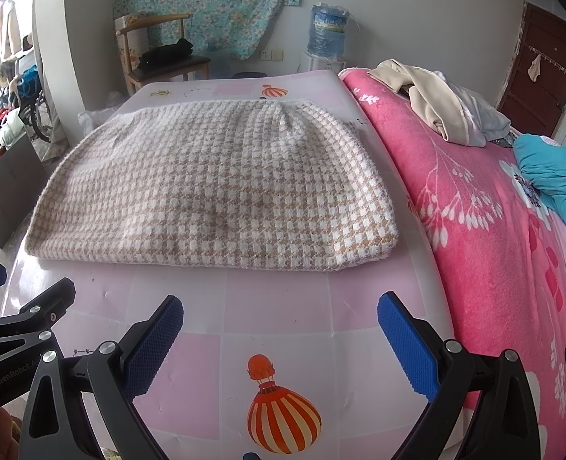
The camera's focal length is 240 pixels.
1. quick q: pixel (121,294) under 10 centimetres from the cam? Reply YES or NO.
NO
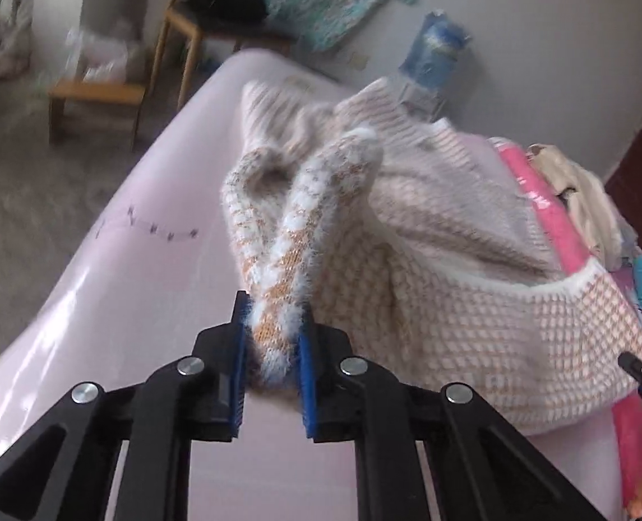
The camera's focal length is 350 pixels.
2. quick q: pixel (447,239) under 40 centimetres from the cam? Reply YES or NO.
YES
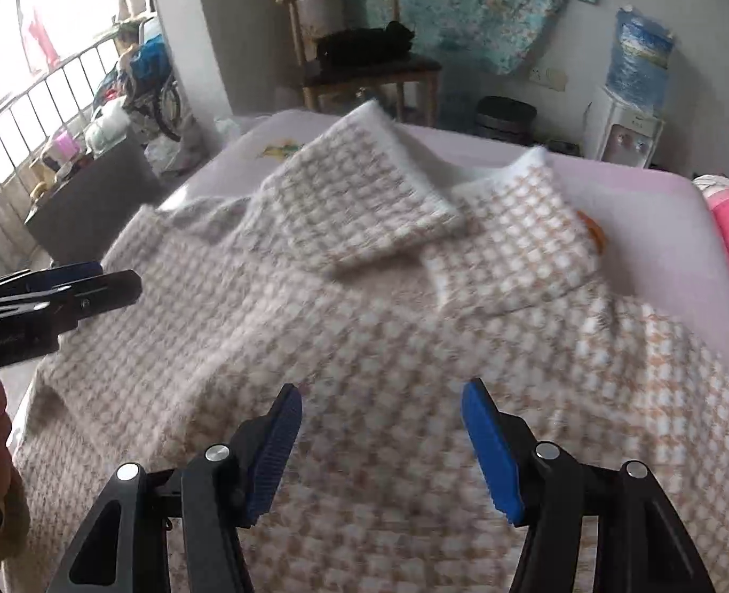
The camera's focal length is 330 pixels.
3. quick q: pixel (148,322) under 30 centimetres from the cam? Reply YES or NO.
YES
